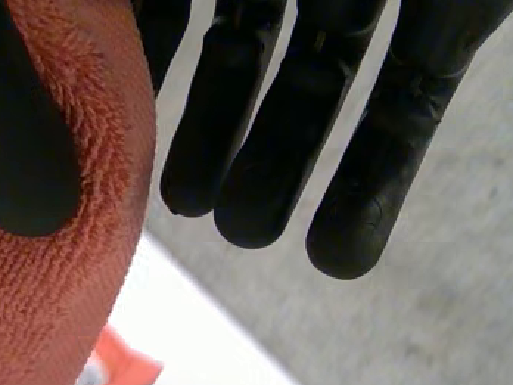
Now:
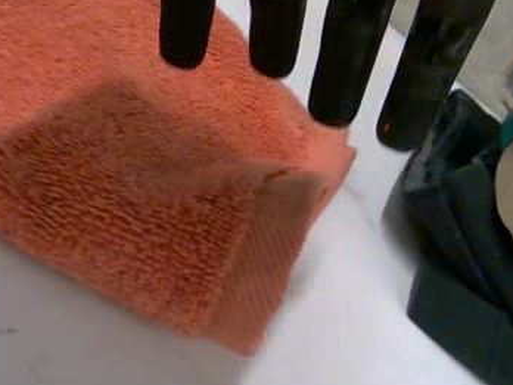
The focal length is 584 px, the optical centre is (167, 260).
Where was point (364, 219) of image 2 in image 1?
out of view
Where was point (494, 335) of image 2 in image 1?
out of view
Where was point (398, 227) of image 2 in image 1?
out of view
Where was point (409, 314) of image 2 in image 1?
out of view
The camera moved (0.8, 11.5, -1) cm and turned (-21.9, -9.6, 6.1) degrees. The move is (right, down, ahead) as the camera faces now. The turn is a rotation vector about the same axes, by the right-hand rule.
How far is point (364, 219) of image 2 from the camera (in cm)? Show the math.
Same point in image 1: out of view, so can't triangulate
Depth by eye ≈ 27.0 cm
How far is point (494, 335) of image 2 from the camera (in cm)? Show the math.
Same point in image 1: out of view, so can't triangulate
Depth by eye ≈ 22.2 cm
